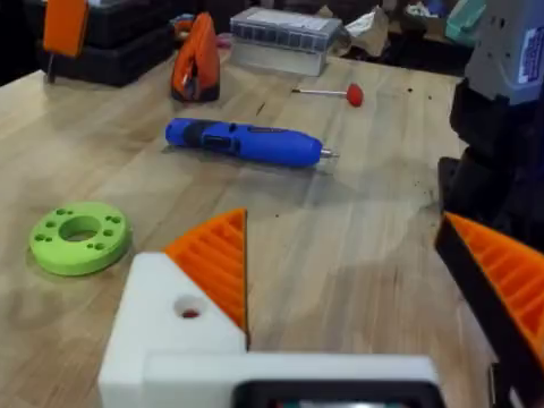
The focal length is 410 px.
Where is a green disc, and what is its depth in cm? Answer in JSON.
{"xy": [82, 234], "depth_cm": 41.2}
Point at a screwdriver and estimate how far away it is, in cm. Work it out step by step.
Position in the image: (271, 145)
Edge pixels: (165, 130), (337, 154)
Apparent span = sqrt((337 - 165)**2 + (154 - 130)**2) = 174 px
Real span ~ 23.4 cm
Depth = focal length * real span / apparent span = 410 * 23.4 / 174 = 55.1 cm
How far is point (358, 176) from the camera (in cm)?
53.2
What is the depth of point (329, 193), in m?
0.498
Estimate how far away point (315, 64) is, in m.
0.793
